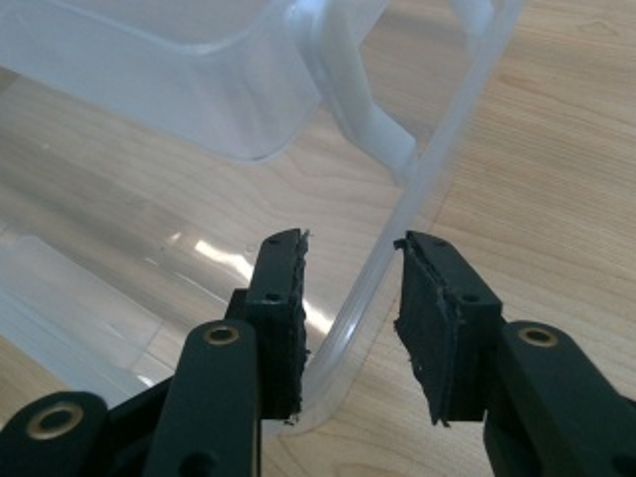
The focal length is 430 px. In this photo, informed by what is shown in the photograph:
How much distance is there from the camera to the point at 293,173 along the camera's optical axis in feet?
0.78

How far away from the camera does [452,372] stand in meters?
0.08

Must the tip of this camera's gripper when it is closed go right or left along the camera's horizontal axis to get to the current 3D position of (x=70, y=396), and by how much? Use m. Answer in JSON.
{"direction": "left", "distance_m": 0.043}

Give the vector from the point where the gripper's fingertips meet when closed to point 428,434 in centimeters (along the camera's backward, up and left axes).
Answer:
(-5.9, -7.0, -3.6)

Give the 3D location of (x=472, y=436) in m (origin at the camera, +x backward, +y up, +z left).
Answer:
(-0.169, -0.078, -0.061)

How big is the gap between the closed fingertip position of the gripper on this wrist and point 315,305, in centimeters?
9.2

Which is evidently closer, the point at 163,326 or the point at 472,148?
the point at 163,326

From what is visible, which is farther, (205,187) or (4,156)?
(4,156)

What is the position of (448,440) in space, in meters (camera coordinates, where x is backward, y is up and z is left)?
(-0.170, -0.080, -0.051)

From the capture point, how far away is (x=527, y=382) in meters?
0.06

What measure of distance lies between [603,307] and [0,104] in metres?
0.38

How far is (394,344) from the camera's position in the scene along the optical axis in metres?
0.19

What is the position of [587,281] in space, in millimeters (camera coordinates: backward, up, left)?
(-191, -19, -119)

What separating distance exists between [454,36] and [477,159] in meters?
0.10

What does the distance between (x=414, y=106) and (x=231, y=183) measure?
0.11 meters

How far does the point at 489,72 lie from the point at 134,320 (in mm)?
239

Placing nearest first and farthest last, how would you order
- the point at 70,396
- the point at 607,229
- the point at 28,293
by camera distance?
the point at 70,396, the point at 607,229, the point at 28,293

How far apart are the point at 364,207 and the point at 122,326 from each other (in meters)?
0.13

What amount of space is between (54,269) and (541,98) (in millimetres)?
282

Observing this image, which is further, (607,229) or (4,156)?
(4,156)

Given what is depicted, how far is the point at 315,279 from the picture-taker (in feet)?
0.68

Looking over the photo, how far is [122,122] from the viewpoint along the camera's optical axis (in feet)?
0.89

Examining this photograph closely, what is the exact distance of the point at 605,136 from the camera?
22.3 centimetres

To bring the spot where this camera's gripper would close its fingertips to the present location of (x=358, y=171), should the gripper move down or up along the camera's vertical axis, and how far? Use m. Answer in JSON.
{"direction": "up", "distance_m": 0.044}

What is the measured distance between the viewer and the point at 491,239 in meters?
0.21

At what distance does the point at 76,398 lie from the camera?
0.198 ft

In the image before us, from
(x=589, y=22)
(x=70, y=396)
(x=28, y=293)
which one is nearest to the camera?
(x=70, y=396)
